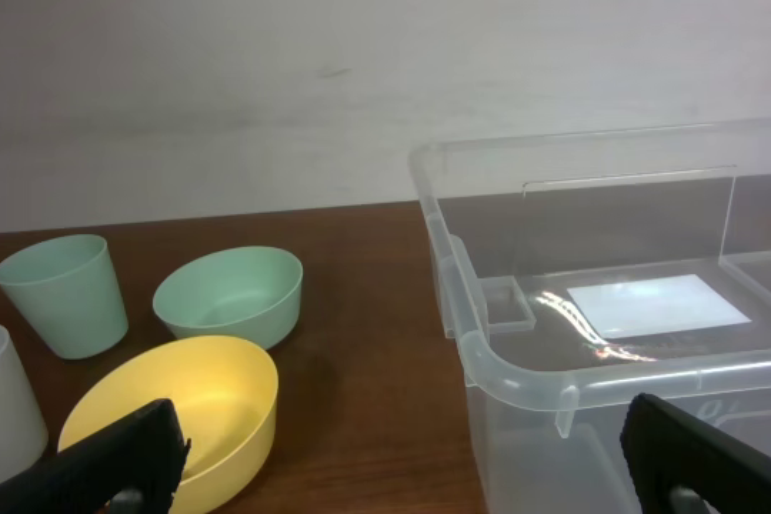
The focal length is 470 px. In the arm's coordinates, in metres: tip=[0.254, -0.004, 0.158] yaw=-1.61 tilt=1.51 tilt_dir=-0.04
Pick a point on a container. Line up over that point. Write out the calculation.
Container: pixel (650, 249)
Going straight down, the gripper lands: below the image
Offset right in the image ≈ 0.224 m
Offset up in the image ≈ 0.317 m
Image right, in the arm's axes = (cos(yaw), sin(yaw)) = (cos(-1.61), sin(-1.61)) = (-0.039, -0.999)
Image up, in the arm's axes = (-sin(yaw), cos(yaw)) = (0.999, -0.039)
Move = offset right * image right + offset up * image up = 0.224 * (-0.039, -0.999) + 0.317 * (0.999, -0.039) = (0.308, -0.236) m
Target = tip + move = (0.254, -0.004) + (0.308, -0.236) = (0.562, -0.240) m
Distance to move = sqrt(0.308^2 + (-0.236)^2) = 0.388 m
Lined up before the move (within 0.02 m)? 0.388 >= 0.02, so no
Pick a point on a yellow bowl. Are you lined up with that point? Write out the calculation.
Yellow bowl: pixel (212, 371)
Going straight down, the gripper lands: below the image
Offset right in the image ≈ -0.141 m
Offset up in the image ≈ 0.171 m
Image right, in the arm's axes = (cos(yaw), sin(yaw)) = (cos(-1.61), sin(-1.61)) = (-0.039, -0.999)
Image up, in the arm's axes = (-sin(yaw), cos(yaw)) = (0.999, -0.039)
Move = offset right * image right + offset up * image up = -0.141 * (-0.039, -0.999) + 0.171 * (0.999, -0.039) = (0.176, 0.134) m
Target = tip + move = (0.254, -0.004) + (0.176, 0.134) = (0.430, 0.130) m
Distance to move = sqrt(0.176^2 + 0.134^2) = 0.221 m
Lined up (within 0.02 m)? 0.221 >= 0.02, so no
